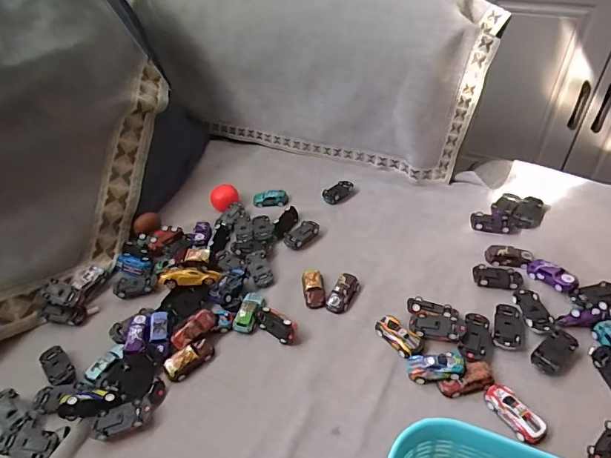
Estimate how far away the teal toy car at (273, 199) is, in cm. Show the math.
Endpoints: (252, 199), (288, 197)
Real span ≈ 6.7 cm
Apparent span = √((288 - 252)² + (199 - 197)²) = 36 px
Focal length ≈ 420 px
Distance = focal length · real span / apparent span = 420 · 6.7 / 36 = 78.2 cm
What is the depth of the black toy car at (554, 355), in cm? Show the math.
Endpoints: (570, 334), (539, 370)
Real span ≈ 5.7 cm
Apparent span = √((570 - 539)² + (370 - 334)²) = 48 px
Distance = focal length · real span / apparent span = 420 · 5.7 / 48 = 49.9 cm
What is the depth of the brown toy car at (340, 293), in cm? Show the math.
Endpoints: (354, 275), (331, 312)
Real span ≈ 6.1 cm
Apparent span = √((354 - 331)² + (312 - 275)²) = 44 px
Distance = focal length · real span / apparent span = 420 · 6.1 / 44 = 58.2 cm
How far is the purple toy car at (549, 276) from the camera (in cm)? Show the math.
Endpoints: (528, 263), (577, 288)
Real span ≈ 7.6 cm
Apparent span = √((577 - 528)² + (288 - 263)²) = 55 px
Distance = focal length · real span / apparent span = 420 · 7.6 / 55 = 58.0 cm
